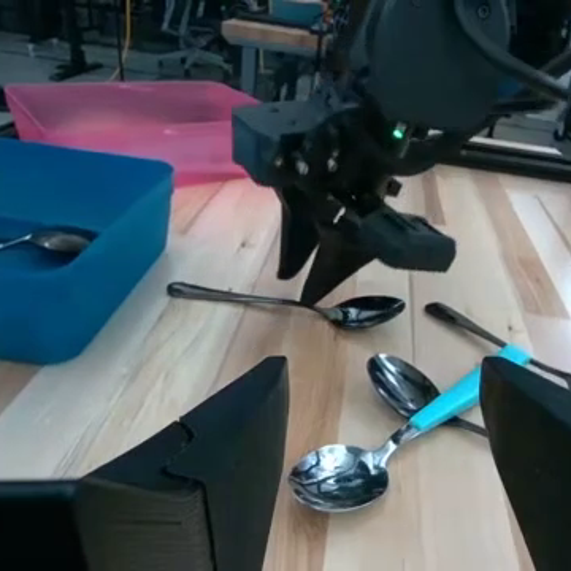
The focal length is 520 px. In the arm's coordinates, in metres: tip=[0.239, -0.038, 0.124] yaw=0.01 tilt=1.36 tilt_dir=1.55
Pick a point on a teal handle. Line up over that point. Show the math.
Teal handle: at (457, 398)
Spot straight below the gripper: below the picture
Offset right in the picture ~ 0.076 m
Offset up in the picture ~ 0.131 m
Picture right, in the arm's axes = (cos(yaw), sin(yaw)) = (cos(0.01), sin(0.01)) = (1.000, 0.010)
Picture up, in the arm's axes = (-sin(yaw), cos(yaw)) = (-0.010, 1.000)
Move = offset right * picture right + offset up * picture up = 0.076 * (1.000, 0.010) + 0.131 * (-0.010, 1.000) = (0.075, 0.132) m
New position = tip + move = (0.239, -0.038) + (0.075, 0.132) = (0.314, 0.094) m
Distance to move = sqrt(0.075**2 + 0.132**2) = 0.152 m
Lined up already (within 0.02 m)? 0.152 >= 0.02, so no
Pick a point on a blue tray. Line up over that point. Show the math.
Blue tray: at (18, 306)
Spot straight below the gripper: below the picture
Offset right in the picture ~ -0.166 m
Offset up in the picture ~ 0.139 m
Picture right, in the arm's axes = (cos(yaw), sin(yaw)) = (cos(0.01), sin(0.01)) = (1.000, 0.010)
Picture up, in the arm's axes = (-sin(yaw), cos(yaw)) = (-0.010, 1.000)
Move = offset right * picture right + offset up * picture up = -0.166 * (1.000, 0.010) + 0.139 * (-0.010, 1.000) = (-0.167, 0.137) m
New position = tip + move = (0.239, -0.038) + (-0.167, 0.137) = (0.072, 0.099) m
Distance to move = sqrt((-0.167)**2 + 0.137**2) = 0.216 m
Lined up already (within 0.02 m)? 0.216 >= 0.02, so no
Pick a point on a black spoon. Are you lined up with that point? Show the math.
Black spoon: at (367, 311)
Spot straight below the gripper: below the picture
Offset right in the picture ~ 0.028 m
Offset up in the picture ~ 0.214 m
Picture right, in the arm's axes = (cos(yaw), sin(yaw)) = (cos(0.01), sin(0.01)) = (1.000, 0.010)
Picture up, in the arm's axes = (-sin(yaw), cos(yaw)) = (-0.010, 1.000)
Move = offset right * picture right + offset up * picture up = 0.028 * (1.000, 0.010) + 0.214 * (-0.010, 1.000) = (0.026, 0.214) m
New position = tip + move = (0.239, -0.038) + (0.026, 0.214) = (0.265, 0.176) m
Distance to move = sqrt(0.026**2 + 0.214**2) = 0.216 m
Lined up (within 0.02 m)? 0.216 >= 0.02, so no
